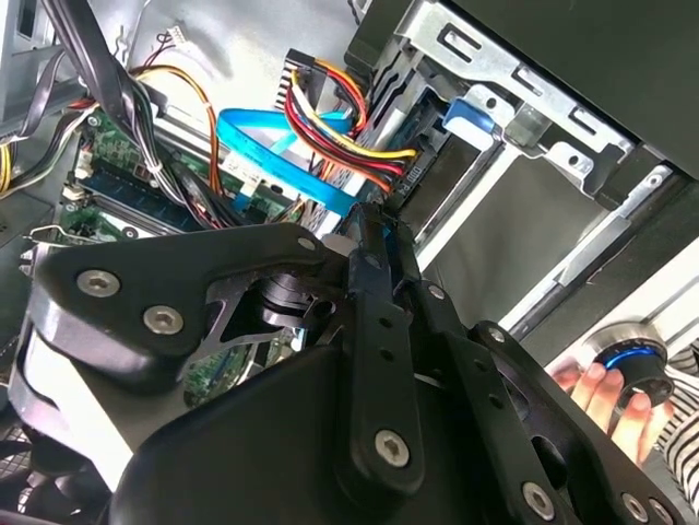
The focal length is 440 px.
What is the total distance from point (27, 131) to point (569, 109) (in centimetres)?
24.0

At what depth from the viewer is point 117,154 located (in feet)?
0.96

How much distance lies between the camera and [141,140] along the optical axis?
21.7 cm

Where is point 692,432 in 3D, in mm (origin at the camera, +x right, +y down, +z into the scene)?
(455, 226, 564)

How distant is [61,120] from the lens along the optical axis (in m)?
0.28

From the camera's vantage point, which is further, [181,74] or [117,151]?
[117,151]

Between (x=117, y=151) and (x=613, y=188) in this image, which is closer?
(x=613, y=188)

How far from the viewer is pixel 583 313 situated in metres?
0.16

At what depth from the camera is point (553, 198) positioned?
20.7 cm

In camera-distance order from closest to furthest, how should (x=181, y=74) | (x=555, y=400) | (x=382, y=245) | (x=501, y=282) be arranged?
(x=555, y=400)
(x=382, y=245)
(x=501, y=282)
(x=181, y=74)

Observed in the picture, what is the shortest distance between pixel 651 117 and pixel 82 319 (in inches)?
5.79

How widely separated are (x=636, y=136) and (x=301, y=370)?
0.386 feet

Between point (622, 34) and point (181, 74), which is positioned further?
point (181, 74)

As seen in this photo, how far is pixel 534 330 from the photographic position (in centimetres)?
16.6

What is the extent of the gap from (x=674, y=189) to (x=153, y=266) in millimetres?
153

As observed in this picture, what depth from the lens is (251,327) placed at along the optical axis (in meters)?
0.11

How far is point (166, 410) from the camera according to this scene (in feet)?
0.22

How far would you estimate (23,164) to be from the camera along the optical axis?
29.9 centimetres

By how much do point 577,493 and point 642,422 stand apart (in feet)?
1.13

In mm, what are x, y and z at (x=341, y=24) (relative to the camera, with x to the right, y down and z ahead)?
(-4, -144, 264)

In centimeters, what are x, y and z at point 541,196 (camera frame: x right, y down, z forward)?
(9.8, -3.2, 21.8)

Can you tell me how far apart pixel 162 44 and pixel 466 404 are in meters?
0.28

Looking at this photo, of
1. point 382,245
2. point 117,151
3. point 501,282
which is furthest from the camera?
point 117,151
